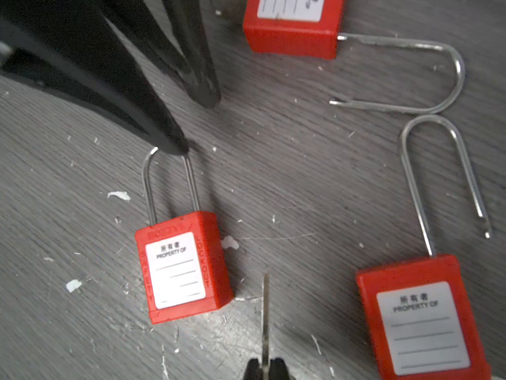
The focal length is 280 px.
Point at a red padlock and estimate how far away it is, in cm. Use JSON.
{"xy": [187, 281], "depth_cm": 13.6}
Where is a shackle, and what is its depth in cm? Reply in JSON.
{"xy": [430, 119], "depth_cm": 12.8}
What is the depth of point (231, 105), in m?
0.157
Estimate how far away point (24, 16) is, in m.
0.063
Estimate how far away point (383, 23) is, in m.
0.140
